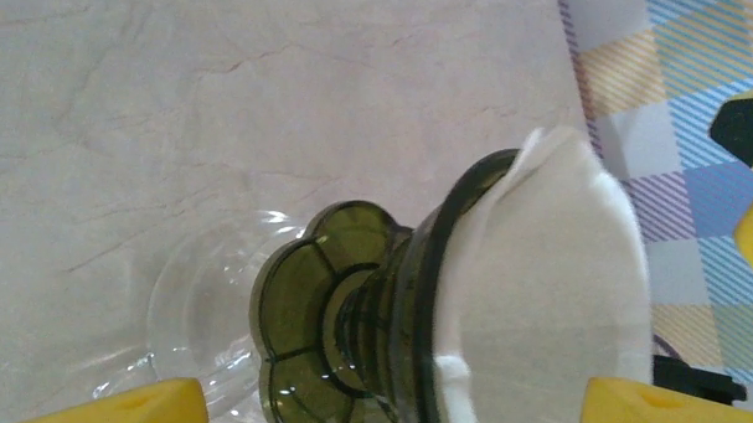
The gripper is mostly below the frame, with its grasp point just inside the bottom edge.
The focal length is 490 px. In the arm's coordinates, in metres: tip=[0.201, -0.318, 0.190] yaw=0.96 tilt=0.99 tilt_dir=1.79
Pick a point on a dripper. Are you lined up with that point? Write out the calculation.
Dripper: pixel (360, 342)
Going straight down, the gripper lands at: (109, 359)
Gap right in the image ~ 0.031 m
Gap up in the image ~ 0.010 m
Image right, in the arm's axes = (cos(yaw), sin(yaw)) = (cos(0.96), sin(0.96)) = (0.574, 0.819)
Image up, in the arm's axes = (-sin(yaw), cos(yaw)) = (-0.819, 0.574)
Move = gap right * image right + gap up * image up = 0.031 * (0.574, 0.819) + 0.010 * (-0.819, 0.574) = (0.010, 0.031) m
Goal = tip + move = (0.201, -0.318) + (0.010, 0.031) = (0.211, -0.287) m
Distance to move = sqrt(0.010**2 + 0.031**2) = 0.033 m
Lined up (within 0.02 m)? 0.033 >= 0.02, so no
